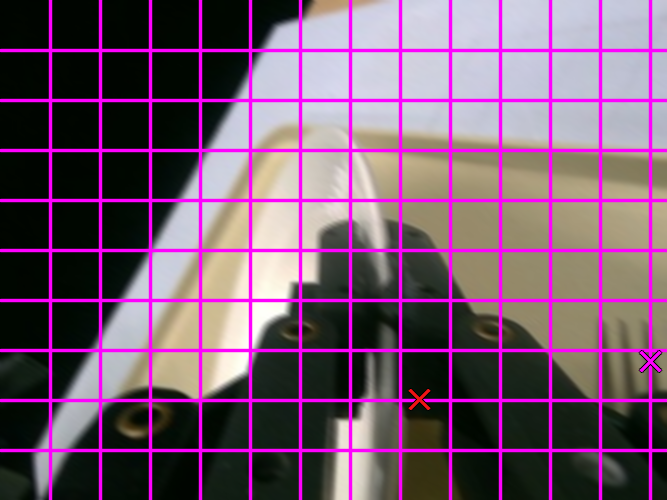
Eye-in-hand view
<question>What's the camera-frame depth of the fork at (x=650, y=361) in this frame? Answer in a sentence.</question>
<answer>That's 13.1 centimetres.</answer>
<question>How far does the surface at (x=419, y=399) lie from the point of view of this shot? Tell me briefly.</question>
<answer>About 8.0 centimetres.</answer>
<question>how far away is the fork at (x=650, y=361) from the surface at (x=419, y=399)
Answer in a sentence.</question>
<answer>It's about 9.3 centimetres.</answer>
